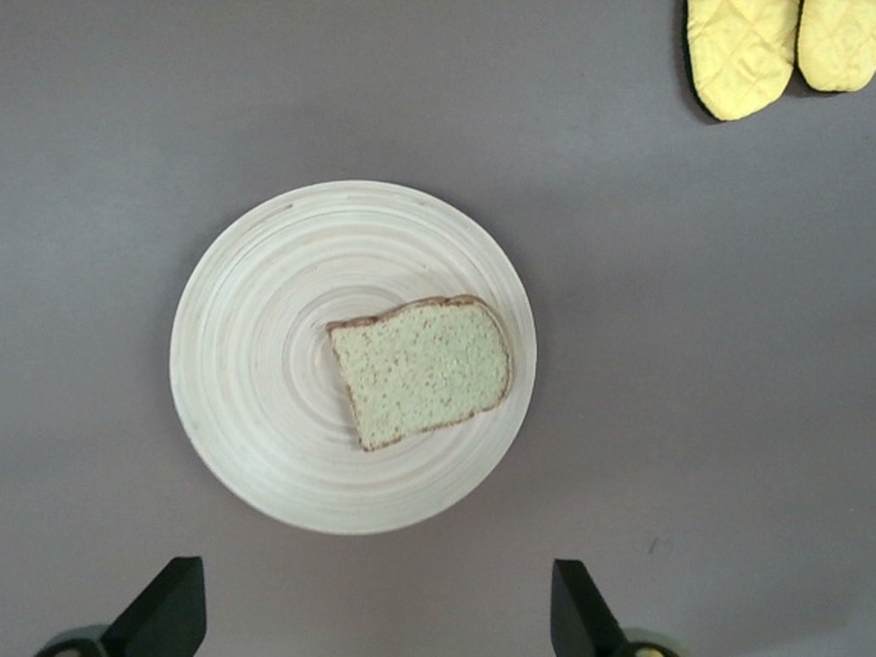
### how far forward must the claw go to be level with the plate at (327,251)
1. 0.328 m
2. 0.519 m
1

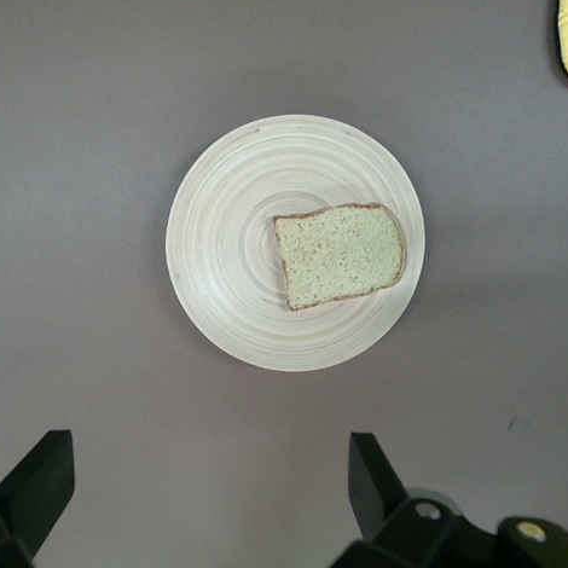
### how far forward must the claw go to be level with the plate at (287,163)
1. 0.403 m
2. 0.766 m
1

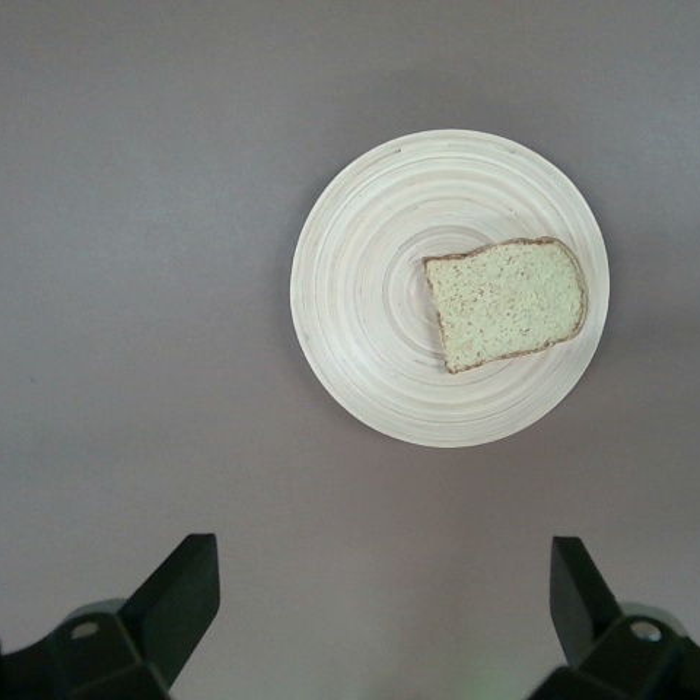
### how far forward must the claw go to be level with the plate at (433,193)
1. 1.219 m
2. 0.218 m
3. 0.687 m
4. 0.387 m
4

